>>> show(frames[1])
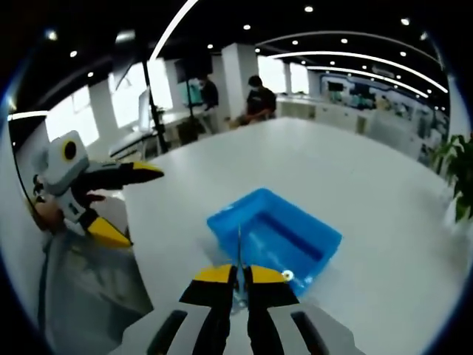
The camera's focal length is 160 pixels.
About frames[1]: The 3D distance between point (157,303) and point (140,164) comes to 0.21 m.
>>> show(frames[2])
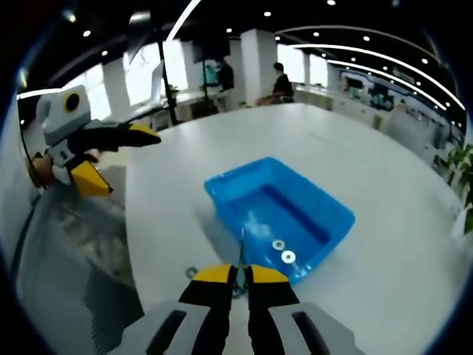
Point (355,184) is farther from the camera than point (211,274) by 0.18 m.
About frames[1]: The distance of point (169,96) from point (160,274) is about 4.14 m.
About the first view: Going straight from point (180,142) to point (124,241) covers 2.71 m.
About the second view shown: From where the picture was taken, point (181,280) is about 0.16 m away.
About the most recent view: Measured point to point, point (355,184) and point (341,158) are 0.11 m apart.
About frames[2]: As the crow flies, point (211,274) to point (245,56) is 4.22 m.
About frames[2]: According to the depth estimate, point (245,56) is 2.78 m from the camera.
